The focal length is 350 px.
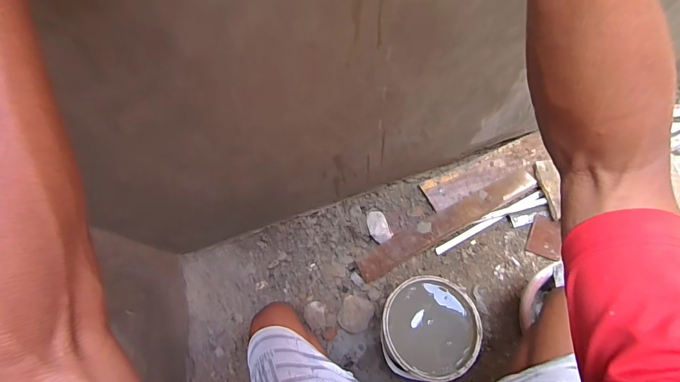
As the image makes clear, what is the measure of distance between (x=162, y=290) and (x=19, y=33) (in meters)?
0.69

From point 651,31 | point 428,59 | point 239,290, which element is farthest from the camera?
point 239,290

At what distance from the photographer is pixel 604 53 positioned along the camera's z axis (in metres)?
0.22

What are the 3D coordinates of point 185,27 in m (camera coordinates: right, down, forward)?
(-0.145, -0.153, 0.327)

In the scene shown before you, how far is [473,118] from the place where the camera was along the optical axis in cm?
73.2

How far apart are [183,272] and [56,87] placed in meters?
0.61

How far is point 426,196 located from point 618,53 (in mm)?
709

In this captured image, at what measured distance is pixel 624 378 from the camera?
8.55 inches

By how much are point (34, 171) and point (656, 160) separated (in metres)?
0.38

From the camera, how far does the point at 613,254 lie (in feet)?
0.78

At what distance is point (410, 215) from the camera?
35.49 inches

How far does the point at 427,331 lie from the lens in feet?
2.23

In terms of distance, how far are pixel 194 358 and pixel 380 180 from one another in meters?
0.61

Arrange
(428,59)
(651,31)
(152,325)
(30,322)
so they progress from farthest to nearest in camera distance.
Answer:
(152,325) > (428,59) > (651,31) > (30,322)

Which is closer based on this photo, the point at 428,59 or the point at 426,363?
the point at 428,59

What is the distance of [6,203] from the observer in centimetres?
16.6

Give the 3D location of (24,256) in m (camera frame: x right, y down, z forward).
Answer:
(-0.151, 0.031, 0.166)

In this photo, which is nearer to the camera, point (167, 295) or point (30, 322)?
point (30, 322)

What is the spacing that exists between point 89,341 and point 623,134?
353 millimetres

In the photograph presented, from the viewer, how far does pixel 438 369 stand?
0.66 meters

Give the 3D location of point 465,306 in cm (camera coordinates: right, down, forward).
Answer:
(23.9, 22.0, 66.3)

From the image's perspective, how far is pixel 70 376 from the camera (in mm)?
169

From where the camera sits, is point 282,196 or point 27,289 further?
point 282,196
